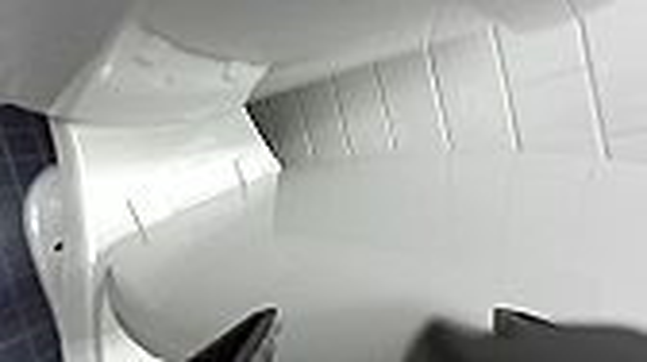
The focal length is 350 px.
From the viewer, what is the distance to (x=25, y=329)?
0.60 meters

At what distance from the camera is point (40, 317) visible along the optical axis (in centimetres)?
63.1
